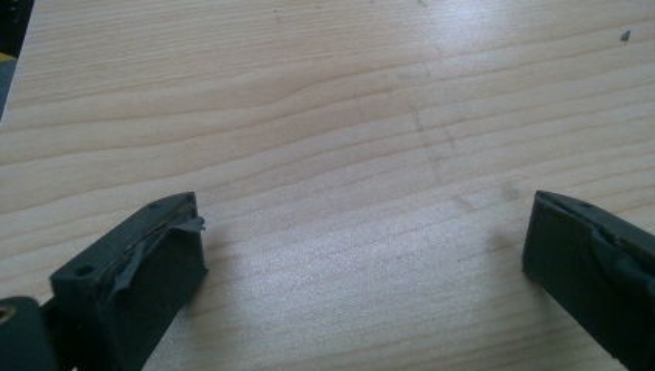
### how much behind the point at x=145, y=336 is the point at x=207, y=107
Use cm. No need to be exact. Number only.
6

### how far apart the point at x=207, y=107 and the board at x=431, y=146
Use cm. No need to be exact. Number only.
8

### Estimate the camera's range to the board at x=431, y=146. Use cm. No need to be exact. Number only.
12

